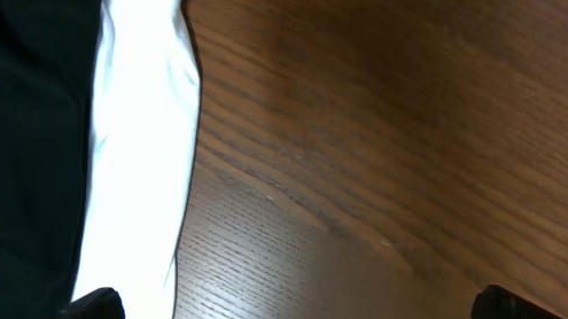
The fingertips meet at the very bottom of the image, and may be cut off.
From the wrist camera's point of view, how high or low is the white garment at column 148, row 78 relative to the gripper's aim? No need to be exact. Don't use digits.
Up by three centimetres

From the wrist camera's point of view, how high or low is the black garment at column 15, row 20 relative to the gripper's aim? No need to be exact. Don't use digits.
Up by six centimetres

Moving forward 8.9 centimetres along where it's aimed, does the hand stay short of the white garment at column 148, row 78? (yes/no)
Yes

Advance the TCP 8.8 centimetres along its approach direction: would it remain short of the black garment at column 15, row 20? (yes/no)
Yes

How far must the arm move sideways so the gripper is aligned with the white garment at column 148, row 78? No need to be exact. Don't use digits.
Left by nine centimetres

